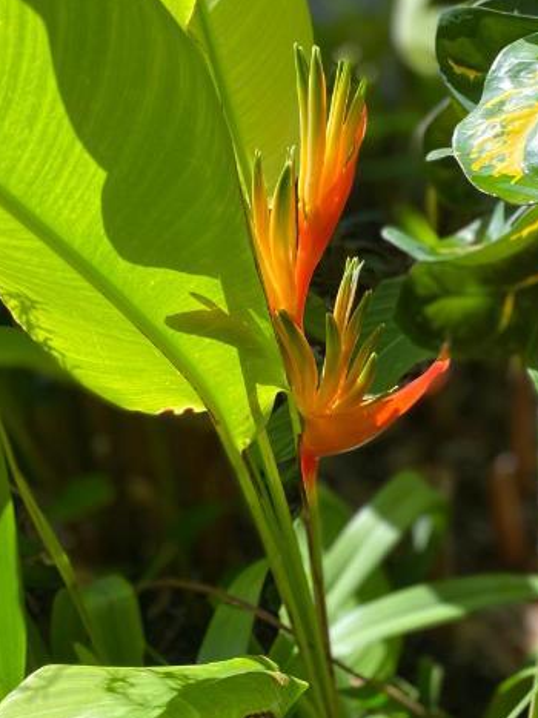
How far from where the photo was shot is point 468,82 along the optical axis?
70cm

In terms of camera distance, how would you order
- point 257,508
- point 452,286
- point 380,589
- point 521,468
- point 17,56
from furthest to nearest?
point 521,468
point 380,589
point 452,286
point 257,508
point 17,56

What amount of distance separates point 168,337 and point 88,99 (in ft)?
0.42

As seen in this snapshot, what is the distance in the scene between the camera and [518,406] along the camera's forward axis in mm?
1847

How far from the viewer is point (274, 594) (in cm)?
87

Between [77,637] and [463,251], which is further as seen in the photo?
[77,637]

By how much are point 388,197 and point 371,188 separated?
0.15 feet

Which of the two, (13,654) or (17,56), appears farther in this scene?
(13,654)

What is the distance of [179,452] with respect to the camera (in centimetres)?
168

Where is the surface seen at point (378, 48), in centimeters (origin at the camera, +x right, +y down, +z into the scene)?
(20, -55, 221)

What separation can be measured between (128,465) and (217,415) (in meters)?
1.14

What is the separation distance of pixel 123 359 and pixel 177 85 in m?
0.15

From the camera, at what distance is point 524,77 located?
602 mm

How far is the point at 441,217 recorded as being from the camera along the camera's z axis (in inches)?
42.1

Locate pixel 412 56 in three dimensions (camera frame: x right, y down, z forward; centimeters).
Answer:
(17, -36, 150)

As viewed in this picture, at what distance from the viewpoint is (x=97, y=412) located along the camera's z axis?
67.8 inches

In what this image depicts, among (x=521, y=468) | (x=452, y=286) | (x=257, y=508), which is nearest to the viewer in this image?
(x=257, y=508)

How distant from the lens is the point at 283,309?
1.96 feet

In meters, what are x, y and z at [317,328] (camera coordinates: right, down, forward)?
(0.03, -0.02, 0.76)

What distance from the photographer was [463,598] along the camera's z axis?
100cm

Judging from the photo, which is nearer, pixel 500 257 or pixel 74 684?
pixel 74 684

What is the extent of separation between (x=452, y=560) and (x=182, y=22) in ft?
4.50

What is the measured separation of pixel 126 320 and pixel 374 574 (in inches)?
22.3
